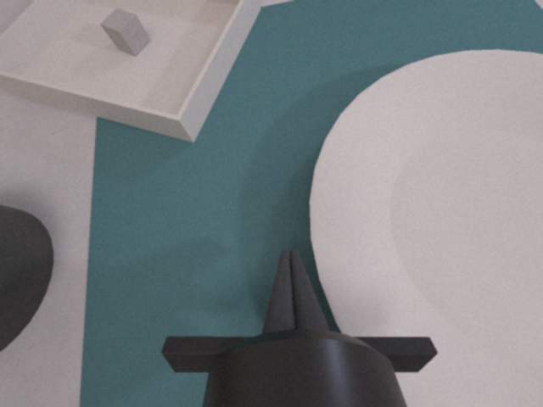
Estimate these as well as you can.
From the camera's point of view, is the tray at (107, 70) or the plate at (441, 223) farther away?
The tray.
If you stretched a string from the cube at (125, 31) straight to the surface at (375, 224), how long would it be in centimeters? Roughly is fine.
26 cm.
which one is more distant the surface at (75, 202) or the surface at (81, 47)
The surface at (81, 47).
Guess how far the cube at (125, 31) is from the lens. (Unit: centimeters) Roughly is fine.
20 cm.
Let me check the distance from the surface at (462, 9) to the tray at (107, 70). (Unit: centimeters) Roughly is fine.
34 cm.
